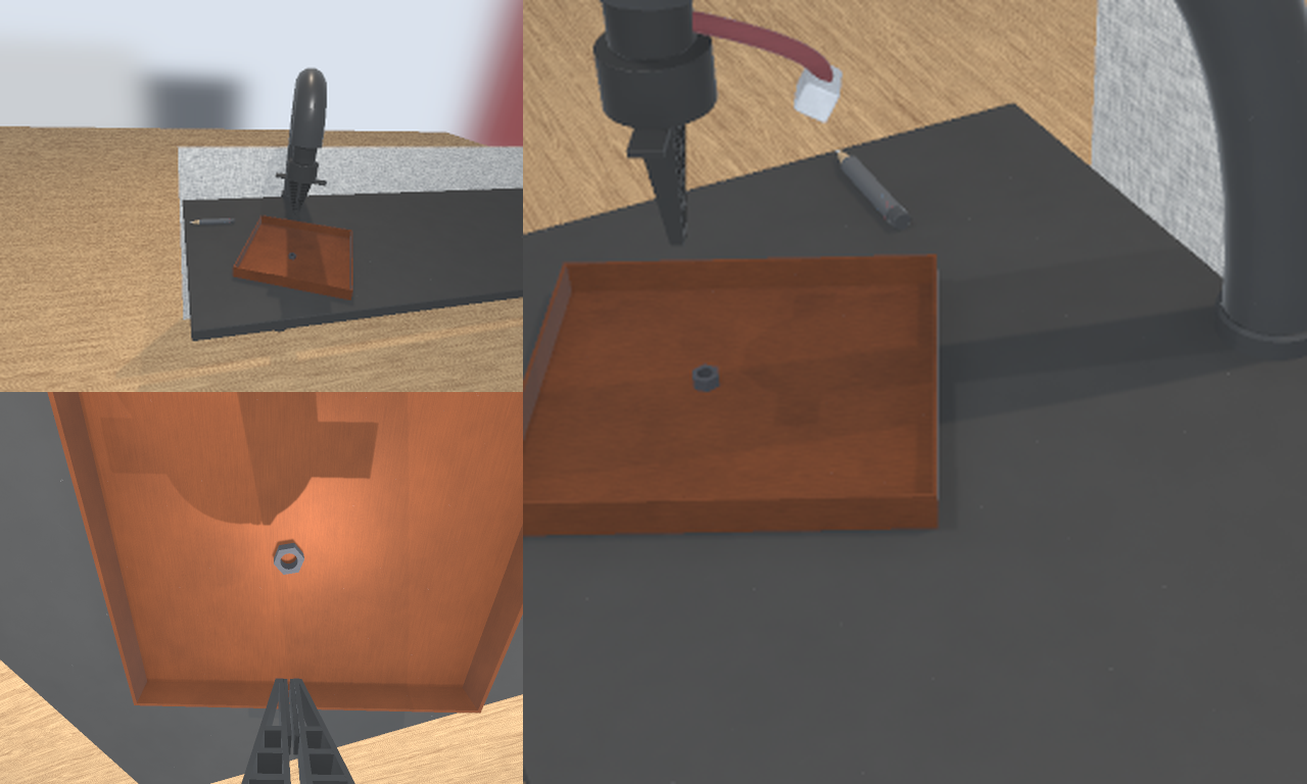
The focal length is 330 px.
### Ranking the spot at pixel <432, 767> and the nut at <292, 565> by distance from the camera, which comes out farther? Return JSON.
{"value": "spot at pixel <432, 767>"}

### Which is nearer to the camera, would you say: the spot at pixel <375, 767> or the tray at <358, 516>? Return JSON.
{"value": "tray at <358, 516>"}

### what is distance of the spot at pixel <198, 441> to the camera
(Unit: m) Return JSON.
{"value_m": 0.209}

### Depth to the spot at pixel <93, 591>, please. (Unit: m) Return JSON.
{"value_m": 0.268}

